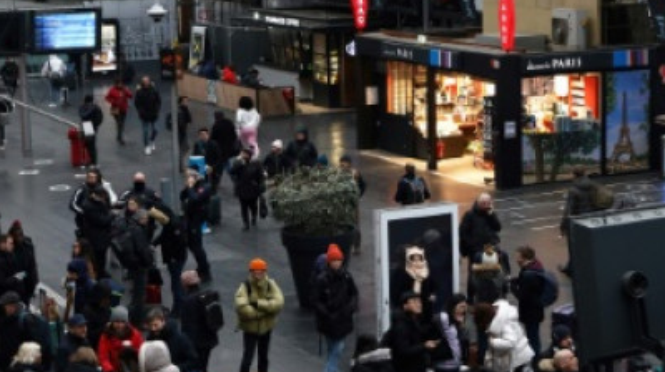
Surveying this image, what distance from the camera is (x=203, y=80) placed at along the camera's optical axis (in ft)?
134

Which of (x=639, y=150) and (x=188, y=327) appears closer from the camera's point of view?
(x=188, y=327)

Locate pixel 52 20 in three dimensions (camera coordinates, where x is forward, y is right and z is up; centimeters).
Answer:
(3048, -539, 320)

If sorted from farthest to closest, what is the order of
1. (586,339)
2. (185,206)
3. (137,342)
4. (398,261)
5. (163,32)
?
(163,32) > (185,206) > (398,261) > (137,342) > (586,339)

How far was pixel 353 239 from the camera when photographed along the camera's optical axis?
2028 cm

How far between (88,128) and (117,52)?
43.8ft

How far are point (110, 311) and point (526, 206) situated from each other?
1234 centimetres

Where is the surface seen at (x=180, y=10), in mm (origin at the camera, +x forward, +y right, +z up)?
(51627, -4989, 5767)

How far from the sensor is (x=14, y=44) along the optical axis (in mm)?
30091

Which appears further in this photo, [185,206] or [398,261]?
[185,206]

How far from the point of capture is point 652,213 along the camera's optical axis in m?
7.76

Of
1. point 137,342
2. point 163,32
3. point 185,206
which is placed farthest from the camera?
point 163,32

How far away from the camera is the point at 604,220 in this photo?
25.0 feet

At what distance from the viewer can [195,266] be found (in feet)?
71.8

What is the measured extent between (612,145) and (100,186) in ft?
37.4

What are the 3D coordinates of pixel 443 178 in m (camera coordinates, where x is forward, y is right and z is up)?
(28.81, 2.04, 0.14)

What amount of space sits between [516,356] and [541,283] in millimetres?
1319

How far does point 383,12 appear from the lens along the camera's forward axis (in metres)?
38.3

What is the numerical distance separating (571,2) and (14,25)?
10.6 meters

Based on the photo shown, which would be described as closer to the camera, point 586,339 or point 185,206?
point 586,339

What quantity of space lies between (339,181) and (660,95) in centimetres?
1172

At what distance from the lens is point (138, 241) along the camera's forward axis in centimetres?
1823

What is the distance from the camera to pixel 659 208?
308 inches
